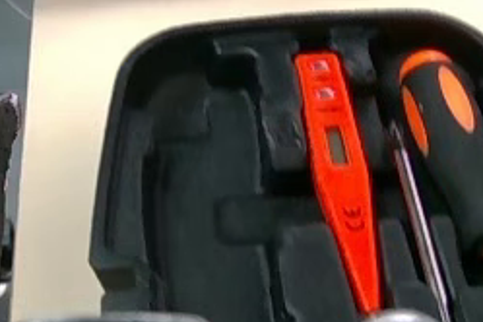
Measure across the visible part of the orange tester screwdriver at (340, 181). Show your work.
Actual size ≈ 1.9 cm
Endpoints: (314, 187), (371, 176)
Size in pixels = √((371 − 314)² + (187 − 176)²) = 58 px
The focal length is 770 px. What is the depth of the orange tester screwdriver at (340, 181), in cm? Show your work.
Distance = focal length × actual size / size in pixels = 770 × 1.9 / 58 = 25.2 cm
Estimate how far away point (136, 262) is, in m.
0.22
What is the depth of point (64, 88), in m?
0.33
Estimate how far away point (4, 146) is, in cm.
9.8
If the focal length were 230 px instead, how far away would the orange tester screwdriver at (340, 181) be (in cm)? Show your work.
Distance = focal length × actual size / size in pixels = 230 × 1.9 / 58 = 7.5 cm
